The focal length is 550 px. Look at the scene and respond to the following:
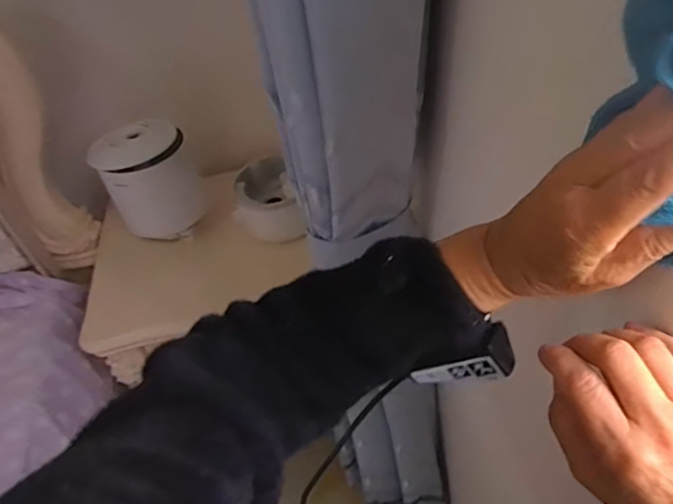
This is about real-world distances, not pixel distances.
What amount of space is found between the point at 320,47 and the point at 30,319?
1162 millimetres

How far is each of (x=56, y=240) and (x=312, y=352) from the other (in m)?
1.225

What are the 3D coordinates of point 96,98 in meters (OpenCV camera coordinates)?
(-0.490, -0.318, 1.163)

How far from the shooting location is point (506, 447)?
1.325 metres

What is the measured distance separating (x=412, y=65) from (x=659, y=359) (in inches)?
14.49

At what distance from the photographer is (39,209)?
52.57 inches

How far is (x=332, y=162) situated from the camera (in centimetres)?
60.9

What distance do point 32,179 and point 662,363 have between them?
135.7cm

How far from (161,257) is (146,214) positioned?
0.121 metres

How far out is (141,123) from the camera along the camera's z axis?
1200mm

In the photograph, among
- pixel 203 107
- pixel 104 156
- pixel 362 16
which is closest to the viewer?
pixel 362 16

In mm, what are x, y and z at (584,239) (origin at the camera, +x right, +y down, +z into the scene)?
(115, -6, 245)

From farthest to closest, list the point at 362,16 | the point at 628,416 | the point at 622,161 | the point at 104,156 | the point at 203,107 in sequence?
the point at 203,107
the point at 104,156
the point at 362,16
the point at 628,416
the point at 622,161

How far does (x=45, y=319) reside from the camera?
1.371 metres

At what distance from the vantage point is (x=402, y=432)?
43.46 inches

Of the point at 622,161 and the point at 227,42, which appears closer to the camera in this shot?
the point at 622,161

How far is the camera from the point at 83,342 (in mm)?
1202

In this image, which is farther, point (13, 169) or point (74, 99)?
point (13, 169)

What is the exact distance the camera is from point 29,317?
136.1cm

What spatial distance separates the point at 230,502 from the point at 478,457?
123.0 centimetres

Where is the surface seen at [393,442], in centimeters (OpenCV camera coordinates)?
(11.7, 37.6, 110.1)

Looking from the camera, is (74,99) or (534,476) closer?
(74,99)

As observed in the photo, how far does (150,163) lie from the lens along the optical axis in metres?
1.155
